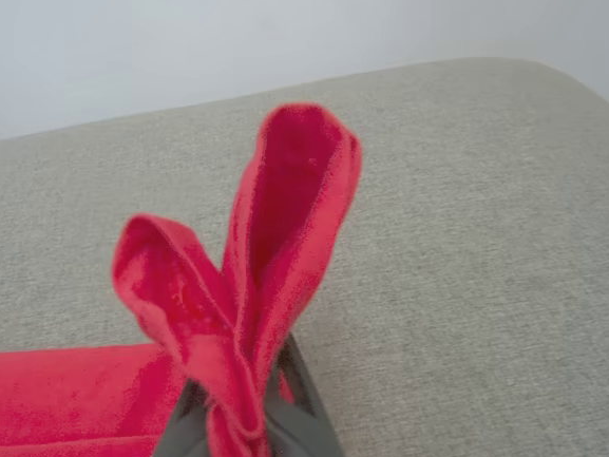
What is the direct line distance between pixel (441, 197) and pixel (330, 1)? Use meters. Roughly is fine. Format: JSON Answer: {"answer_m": 0.33}
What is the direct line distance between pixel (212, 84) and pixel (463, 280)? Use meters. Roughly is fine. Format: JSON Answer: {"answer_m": 0.40}
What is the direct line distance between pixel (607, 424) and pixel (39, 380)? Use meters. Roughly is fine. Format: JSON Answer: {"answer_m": 0.20}
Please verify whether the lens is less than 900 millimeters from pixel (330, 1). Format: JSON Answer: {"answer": true}
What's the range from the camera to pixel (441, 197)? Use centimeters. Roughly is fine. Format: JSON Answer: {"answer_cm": 26}
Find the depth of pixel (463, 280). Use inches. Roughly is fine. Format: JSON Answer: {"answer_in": 9}
